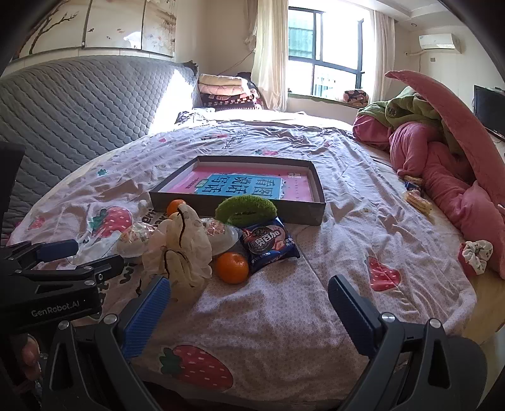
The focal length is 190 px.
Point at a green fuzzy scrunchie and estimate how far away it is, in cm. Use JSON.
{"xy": [246, 207], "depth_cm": 23.6}
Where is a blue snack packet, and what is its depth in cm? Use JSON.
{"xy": [268, 243], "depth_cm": 23.3}
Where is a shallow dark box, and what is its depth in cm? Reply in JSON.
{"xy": [317, 215], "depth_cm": 28.1}
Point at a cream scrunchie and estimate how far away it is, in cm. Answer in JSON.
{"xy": [186, 243], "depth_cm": 17.6}
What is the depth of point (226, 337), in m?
0.159
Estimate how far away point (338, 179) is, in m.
0.431
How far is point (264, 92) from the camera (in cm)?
223.0
